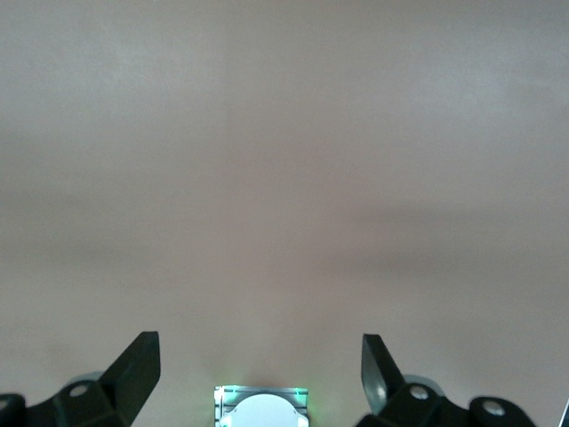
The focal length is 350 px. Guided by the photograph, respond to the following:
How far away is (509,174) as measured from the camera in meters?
0.606

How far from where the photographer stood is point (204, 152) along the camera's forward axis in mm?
586

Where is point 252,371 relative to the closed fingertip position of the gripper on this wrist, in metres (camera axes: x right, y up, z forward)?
(-0.061, -0.263, 0.543)

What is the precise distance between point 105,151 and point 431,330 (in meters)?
0.698

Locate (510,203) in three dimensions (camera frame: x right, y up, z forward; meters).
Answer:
(0.407, 0.021, 0.620)

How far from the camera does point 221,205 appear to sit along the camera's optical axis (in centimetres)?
61.1

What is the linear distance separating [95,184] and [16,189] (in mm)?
139

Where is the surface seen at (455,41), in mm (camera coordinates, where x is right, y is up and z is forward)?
(271, 278, 546)

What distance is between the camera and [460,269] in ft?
2.143

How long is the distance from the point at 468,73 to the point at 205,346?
689 millimetres

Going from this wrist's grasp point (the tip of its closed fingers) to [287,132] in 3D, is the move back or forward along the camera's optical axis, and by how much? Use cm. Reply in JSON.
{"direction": "forward", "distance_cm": 41.5}

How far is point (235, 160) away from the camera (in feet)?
1.938

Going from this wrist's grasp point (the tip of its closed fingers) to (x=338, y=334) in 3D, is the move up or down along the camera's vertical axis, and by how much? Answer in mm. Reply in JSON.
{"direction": "down", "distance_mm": 178}

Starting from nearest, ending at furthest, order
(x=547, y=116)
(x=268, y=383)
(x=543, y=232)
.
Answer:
1. (x=547, y=116)
2. (x=543, y=232)
3. (x=268, y=383)

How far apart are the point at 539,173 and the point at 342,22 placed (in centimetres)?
43.3

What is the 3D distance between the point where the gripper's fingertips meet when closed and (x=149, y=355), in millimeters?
51

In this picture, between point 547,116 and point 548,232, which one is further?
point 548,232

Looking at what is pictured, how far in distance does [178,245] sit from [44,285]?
0.272 m

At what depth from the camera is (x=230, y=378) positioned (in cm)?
71.0

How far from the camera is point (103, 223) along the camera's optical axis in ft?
2.021

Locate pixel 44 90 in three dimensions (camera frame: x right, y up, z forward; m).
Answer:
(-0.395, 0.203, 0.554)

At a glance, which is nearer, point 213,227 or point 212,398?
point 213,227

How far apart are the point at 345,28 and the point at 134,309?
626 millimetres

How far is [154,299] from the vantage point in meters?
0.658

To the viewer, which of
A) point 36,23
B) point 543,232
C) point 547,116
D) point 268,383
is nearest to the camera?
point 36,23

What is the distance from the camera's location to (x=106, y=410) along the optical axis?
0.097m
